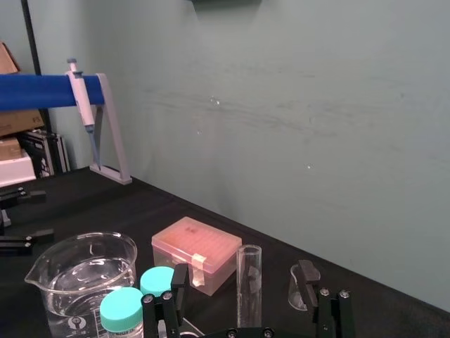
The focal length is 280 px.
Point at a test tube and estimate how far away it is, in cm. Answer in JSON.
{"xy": [249, 253], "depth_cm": 19.9}
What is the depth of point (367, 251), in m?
0.715
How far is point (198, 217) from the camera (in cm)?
59.5
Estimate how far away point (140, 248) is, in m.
0.487
